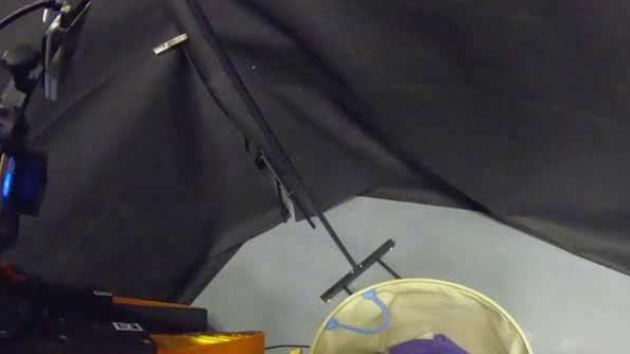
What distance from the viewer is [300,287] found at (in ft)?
3.35

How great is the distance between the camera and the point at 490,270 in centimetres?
75.8

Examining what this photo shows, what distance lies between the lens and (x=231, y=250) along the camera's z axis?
1.33m

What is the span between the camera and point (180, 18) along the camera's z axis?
0.85 metres

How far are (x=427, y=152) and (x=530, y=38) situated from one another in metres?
0.43

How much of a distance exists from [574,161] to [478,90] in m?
0.28

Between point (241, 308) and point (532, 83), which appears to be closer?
point (532, 83)

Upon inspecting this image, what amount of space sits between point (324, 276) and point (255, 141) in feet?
1.82

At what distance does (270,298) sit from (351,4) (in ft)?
3.21

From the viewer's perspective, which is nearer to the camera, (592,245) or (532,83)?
(532,83)

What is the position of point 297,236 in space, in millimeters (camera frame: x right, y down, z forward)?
(-67, 243, 1214)

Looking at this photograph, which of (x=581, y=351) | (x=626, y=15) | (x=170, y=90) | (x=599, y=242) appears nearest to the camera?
(x=626, y=15)

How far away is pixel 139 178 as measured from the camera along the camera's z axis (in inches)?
41.07

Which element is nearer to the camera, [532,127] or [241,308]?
[532,127]

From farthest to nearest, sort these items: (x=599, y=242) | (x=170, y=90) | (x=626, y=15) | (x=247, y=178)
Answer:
1. (x=247, y=178)
2. (x=170, y=90)
3. (x=599, y=242)
4. (x=626, y=15)

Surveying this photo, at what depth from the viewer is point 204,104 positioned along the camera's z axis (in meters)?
1.07

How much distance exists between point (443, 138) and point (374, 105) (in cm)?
18.8

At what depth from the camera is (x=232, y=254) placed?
1337mm

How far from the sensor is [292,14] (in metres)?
0.69

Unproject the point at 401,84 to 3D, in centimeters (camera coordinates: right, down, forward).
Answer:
(17.8, -23.5, 70.2)

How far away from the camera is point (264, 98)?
98.0cm

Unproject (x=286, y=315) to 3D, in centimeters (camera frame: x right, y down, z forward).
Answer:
(-10.4, 47.4, 96.4)

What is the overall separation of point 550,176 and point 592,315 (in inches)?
15.68
